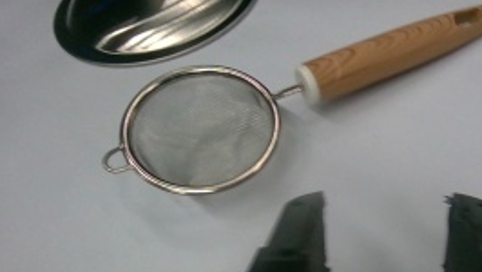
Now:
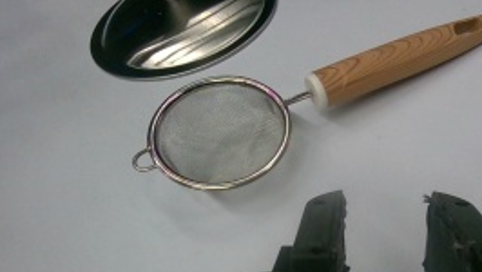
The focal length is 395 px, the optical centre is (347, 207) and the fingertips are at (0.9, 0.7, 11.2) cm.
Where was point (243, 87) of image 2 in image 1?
[227, 79]
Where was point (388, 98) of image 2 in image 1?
[384, 93]
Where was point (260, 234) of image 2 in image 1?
[247, 242]
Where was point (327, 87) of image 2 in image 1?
[319, 80]
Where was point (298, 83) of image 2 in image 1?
[288, 75]
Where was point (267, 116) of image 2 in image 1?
[253, 111]
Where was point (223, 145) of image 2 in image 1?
[205, 142]
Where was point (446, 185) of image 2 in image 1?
[449, 187]
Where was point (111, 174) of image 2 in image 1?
[79, 175]
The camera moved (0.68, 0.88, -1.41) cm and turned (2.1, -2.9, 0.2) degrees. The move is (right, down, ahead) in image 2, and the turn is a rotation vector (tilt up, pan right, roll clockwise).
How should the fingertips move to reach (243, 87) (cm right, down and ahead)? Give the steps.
In image 1: (227, 79)
Lens distortion: small, but there's too little parallax to triangulate reliably
Depth by eye ~ 21.1 cm
Right of the camera = (x - centre x) * depth / focal length = (243 - 347) * 21.1 / 395 = -5.6 cm
Down from the camera = (y - centre y) * depth / focal length = (87 - 207) * 21.1 / 395 = -6.4 cm
Offset = (right, down, depth) - fingertips = (-5.6, -6.4, 21.1) - (0.9, 0.7, 11.2) = (-6.5, -7.1, 9.9) cm
Between the fingers? no
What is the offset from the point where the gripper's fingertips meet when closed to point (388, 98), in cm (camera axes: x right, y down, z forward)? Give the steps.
In image 1: (384, 93)
Lens distortion: small
Without the rotation = (384, 93) rotated by (-2.1, 2.9, -0.2) degrees = (403, 108)
Shift in x = 403 - 388 = 15 px
Pixels from centre = 403 - 347 = 56 px
Depth = (focal length * move right - pixels from centre * move ahead) / shift = (395 * 0.68 - 56 * (-1.41)) / 15 = (268.6 - (-78.96)) / 15 = 347.56 / 15 = 23.2 cm
Right of the camera = (x - centre x) * depth / focal length = (388 - 347) * 23.2 / 395 = 2.4 cm
Down from the camera = (y - centre y) * depth / focal length = (98 - 207) * 23.2 / 395 = -6.4 cm
Offset = (right, down, depth) - fingertips = (2.4, -6.4, 23.2) - (0.9, 0.7, 11.2) = (1.5, -7.1, 12.0) cm
Between the fingers? no
